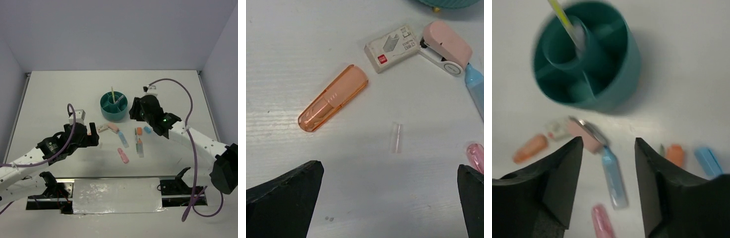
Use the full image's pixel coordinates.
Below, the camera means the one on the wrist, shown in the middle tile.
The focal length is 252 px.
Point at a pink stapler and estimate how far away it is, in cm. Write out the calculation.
Location: (446, 45)
Edge pixels: (423, 32), (468, 61)
Span in the image = √((468 − 423)² + (61 − 32)²) = 54 px
Physical span ≈ 5.9 cm
Distance = focal length × physical span / span in the image = 252 × 5.9 / 54 = 27.5 cm
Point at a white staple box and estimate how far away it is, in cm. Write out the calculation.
Location: (391, 48)
Edge pixels: (369, 60), (415, 36)
Span in the image = √((415 − 369)² + (60 − 36)²) = 52 px
Physical span ≈ 5.6 cm
Distance = focal length × physical span / span in the image = 252 × 5.6 / 52 = 27.1 cm
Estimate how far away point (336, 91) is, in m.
0.25
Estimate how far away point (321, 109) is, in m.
0.25
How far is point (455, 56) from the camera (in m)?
0.27
